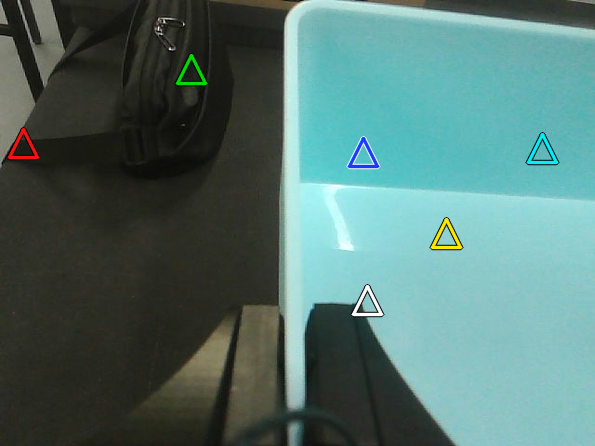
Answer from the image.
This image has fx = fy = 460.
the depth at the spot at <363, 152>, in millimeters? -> 228 millimeters.
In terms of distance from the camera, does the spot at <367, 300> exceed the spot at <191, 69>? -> No.
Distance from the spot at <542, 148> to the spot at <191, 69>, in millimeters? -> 477 millimeters.
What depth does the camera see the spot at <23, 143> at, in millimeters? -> 554 millimeters.
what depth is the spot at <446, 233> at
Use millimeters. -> 232 millimeters.
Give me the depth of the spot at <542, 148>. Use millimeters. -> 226 millimeters.
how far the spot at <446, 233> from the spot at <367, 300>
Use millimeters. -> 53 millimeters.
